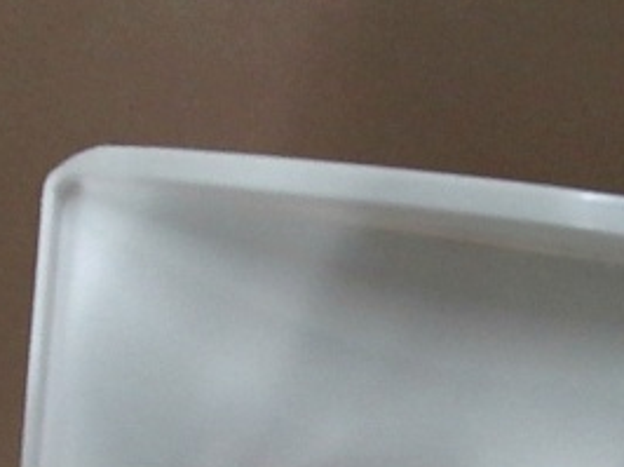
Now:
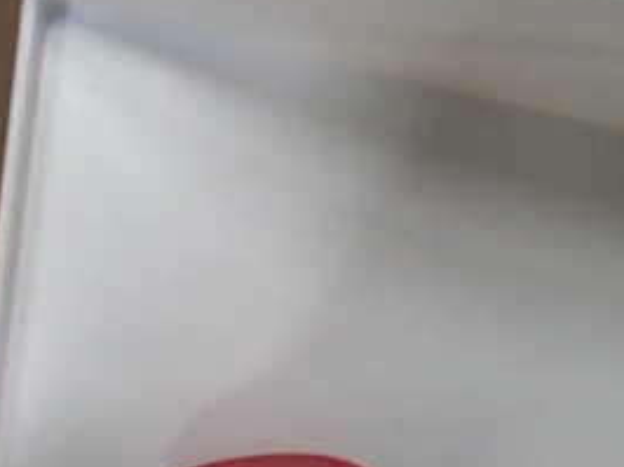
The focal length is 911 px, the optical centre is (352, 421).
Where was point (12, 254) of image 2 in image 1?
[40, 386]
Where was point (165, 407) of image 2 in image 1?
out of view
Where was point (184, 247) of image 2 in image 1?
[184, 372]
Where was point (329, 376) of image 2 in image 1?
out of view
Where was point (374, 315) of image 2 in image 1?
[349, 420]
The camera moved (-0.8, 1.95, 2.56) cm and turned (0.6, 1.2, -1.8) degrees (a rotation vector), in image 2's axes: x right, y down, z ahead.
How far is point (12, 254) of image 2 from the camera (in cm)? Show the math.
Same point in image 1: (40, 386)
Lens distortion: small
Without the rotation = (40, 386) rotated by (-0.6, -1.2, 1.8) degrees = (20, 385)
Disparity in y = 385 - 254 = 131 px
Pixels from centre = 385 - 421 = -36 px
Depth = (focal length × move down - pixels from centre × move ahead) / disparity = (911 × 1.95 - (-36) × 2.56) / 131 = (1776.45 - (-92.16)) / 131 = 1868.61 / 131 = 14.3 cm
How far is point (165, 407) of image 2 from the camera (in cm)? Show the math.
Same point in image 1: out of view, so can't triangulate
Estimated depth ≈ 15.2 cm
